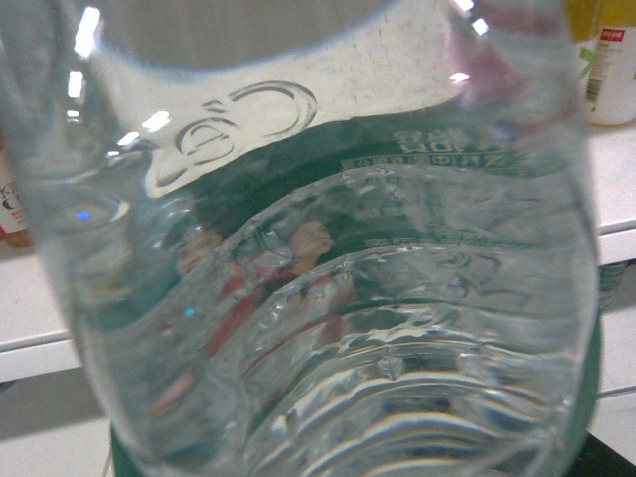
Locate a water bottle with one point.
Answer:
(318, 299)

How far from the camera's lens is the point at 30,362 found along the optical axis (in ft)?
1.04

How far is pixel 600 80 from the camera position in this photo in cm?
38.2

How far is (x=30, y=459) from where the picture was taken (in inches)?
22.03

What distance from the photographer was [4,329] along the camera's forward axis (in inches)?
13.24

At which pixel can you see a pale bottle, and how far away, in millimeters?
(611, 60), 362 millimeters

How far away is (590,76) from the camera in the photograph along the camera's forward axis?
36.3cm
